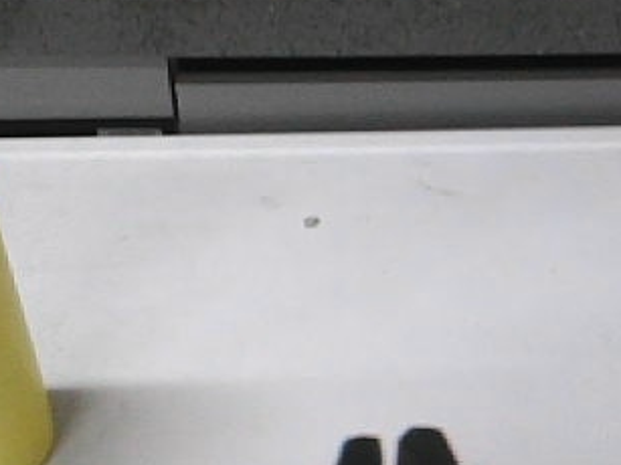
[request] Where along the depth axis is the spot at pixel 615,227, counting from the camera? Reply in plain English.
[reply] About 530 millimeters from the camera.
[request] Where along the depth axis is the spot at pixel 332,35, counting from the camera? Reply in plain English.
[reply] About 567 millimeters from the camera.
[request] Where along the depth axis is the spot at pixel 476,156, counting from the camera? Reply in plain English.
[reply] About 588 millimeters from the camera.
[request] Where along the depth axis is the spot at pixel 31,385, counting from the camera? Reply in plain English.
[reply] About 396 millimeters from the camera.
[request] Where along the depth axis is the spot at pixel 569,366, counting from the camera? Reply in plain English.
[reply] About 449 millimeters from the camera.
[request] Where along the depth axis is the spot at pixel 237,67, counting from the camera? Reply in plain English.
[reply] About 611 millimeters from the camera.
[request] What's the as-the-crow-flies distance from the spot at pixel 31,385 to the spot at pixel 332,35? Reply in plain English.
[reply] Roughly 270 millimeters in a straight line.
